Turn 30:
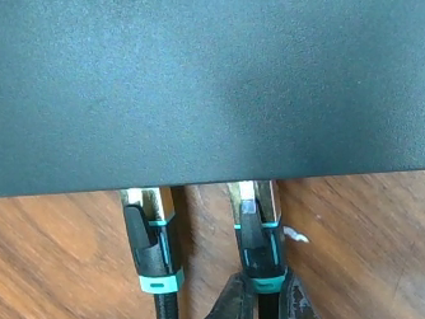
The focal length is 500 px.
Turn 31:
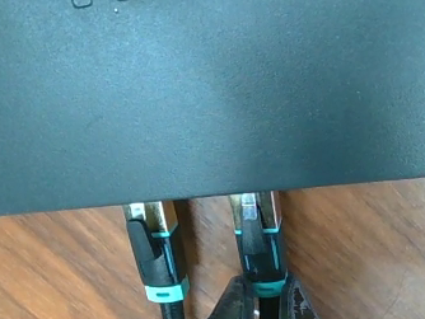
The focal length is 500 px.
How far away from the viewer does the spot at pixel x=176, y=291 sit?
About 5.6 inches.

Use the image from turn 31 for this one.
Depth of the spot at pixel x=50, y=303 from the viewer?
About 6.8 inches.

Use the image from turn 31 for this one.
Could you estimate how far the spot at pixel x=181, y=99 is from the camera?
About 4.2 inches.

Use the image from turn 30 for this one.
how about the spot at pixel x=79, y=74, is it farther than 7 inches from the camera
No.

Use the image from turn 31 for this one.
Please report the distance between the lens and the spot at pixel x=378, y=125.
About 3.9 inches.

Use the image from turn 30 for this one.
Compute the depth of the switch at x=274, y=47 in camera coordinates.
About 4.0 inches.

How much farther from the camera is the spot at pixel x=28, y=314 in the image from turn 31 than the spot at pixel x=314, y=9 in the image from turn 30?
3.0 inches.

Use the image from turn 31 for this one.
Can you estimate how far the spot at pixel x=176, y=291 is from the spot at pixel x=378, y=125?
About 3.0 inches.

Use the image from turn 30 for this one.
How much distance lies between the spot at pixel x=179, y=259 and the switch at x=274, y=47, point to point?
About 2.8 inches.

